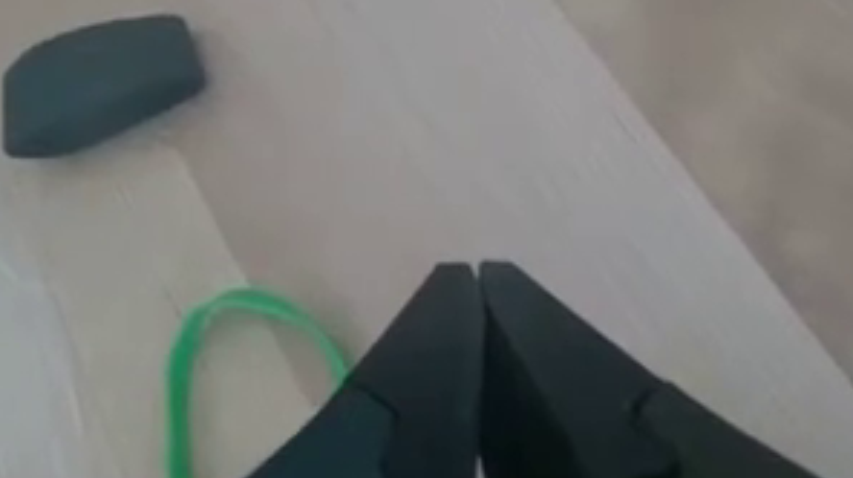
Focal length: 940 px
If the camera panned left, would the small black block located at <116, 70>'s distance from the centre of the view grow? no
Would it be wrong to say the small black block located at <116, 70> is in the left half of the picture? no
